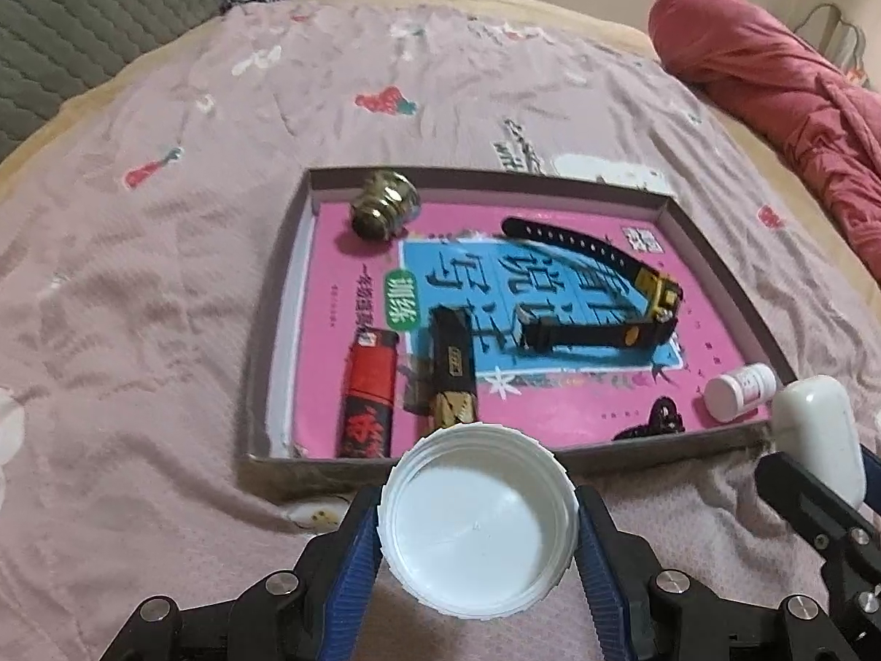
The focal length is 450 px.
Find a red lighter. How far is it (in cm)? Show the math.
Location: (367, 401)
Endpoints: (344, 392), (393, 395)
Apparent size = sqrt((393 - 344)^2 + (395 - 392)^2) = 49 px
True size: about 2.3 cm
Distance = focal length * true size / apparent size = 450 * 2.3 / 49 = 21.1 cm
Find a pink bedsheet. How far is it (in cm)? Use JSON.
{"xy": [125, 332], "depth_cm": 20.6}
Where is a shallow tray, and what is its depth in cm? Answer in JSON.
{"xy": [275, 346], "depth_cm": 20.8}
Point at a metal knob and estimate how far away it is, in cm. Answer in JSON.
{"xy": [384, 211], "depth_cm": 25.8}
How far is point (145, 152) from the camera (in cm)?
30.6
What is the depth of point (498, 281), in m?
0.278
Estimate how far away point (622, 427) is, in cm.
22.9
